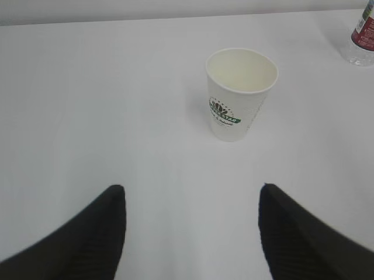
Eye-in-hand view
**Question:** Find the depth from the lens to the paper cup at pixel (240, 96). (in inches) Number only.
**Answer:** 13.4

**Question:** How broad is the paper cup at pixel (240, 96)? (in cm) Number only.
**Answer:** 7.9

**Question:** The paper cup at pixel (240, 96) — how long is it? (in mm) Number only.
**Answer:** 120

